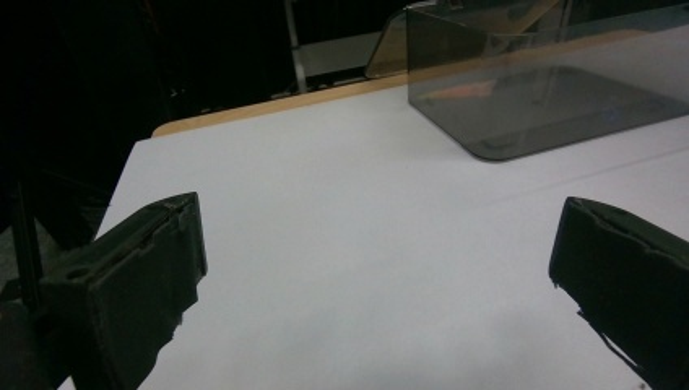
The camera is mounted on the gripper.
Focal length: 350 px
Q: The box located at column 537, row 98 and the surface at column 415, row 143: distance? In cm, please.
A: 10.5 centimetres
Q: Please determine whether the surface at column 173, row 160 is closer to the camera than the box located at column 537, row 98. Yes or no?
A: No
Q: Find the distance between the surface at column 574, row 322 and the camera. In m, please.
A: 0.171 metres
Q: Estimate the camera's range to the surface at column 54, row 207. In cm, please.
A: 113.6 centimetres
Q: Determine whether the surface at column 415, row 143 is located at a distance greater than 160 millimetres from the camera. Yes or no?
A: Yes
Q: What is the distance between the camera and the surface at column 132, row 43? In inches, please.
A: 47.4 inches
